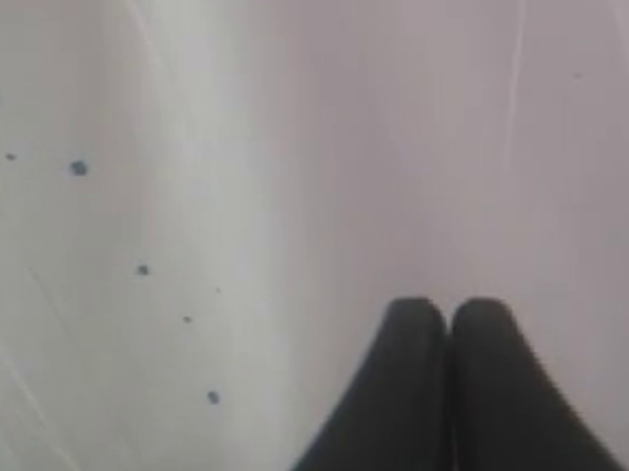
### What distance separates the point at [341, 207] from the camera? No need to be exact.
62 cm

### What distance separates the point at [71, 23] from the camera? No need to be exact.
61 cm

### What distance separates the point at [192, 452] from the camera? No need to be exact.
80 cm

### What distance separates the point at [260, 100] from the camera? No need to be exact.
59 cm

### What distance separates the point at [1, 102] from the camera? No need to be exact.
66 cm

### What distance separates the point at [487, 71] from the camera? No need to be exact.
53 cm

